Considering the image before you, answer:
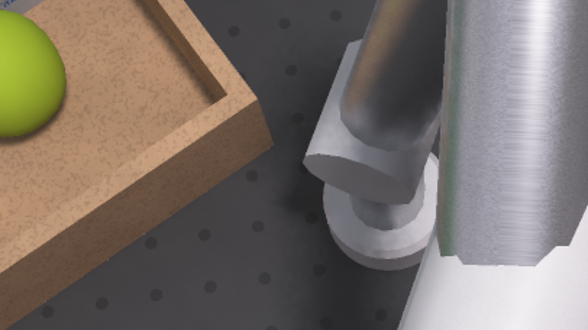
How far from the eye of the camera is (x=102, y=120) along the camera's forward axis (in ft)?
2.551

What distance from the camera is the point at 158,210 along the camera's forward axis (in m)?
0.737

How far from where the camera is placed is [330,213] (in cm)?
71.1

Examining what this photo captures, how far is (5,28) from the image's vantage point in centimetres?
72.6

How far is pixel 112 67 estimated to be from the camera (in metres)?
0.789
